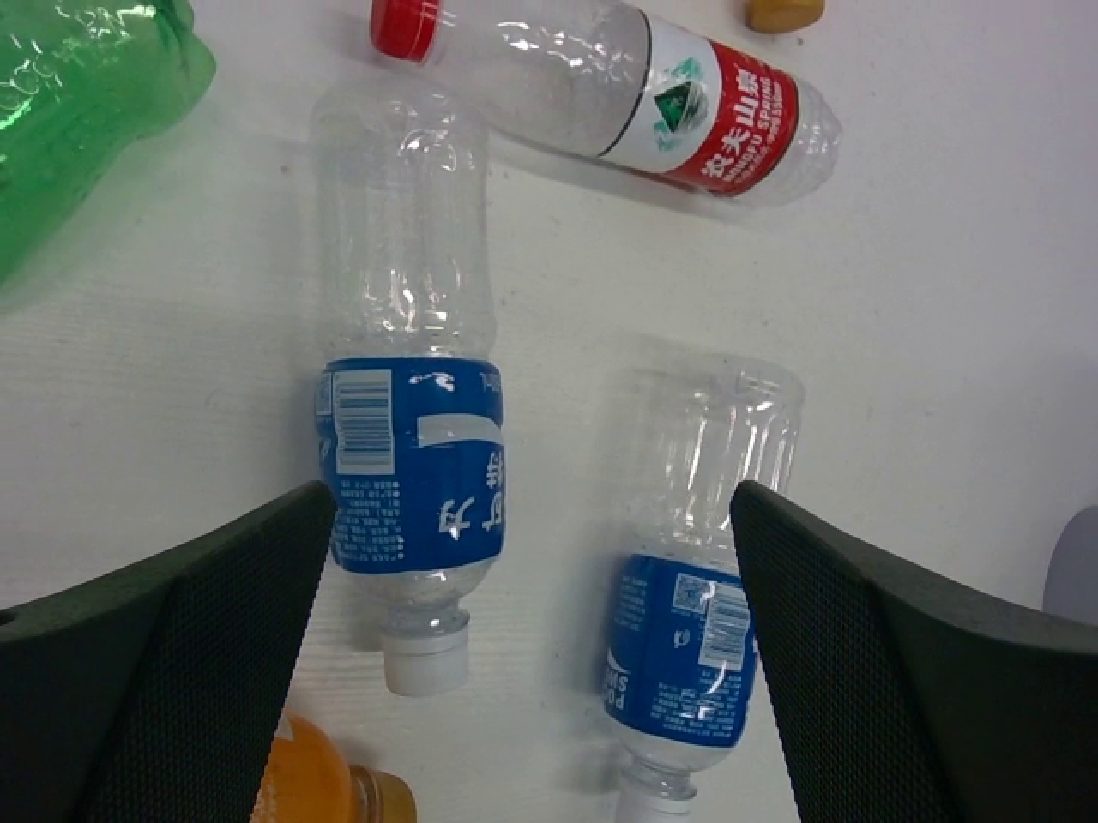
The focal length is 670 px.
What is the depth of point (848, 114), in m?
0.426
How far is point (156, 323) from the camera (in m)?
0.229
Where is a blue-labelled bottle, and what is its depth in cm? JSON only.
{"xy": [409, 395], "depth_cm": 21.1}
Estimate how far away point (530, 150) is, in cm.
30.8
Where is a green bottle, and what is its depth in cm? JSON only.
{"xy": [96, 72], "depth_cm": 18.5}
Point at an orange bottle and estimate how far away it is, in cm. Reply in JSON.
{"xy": [311, 787], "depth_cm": 19.5}
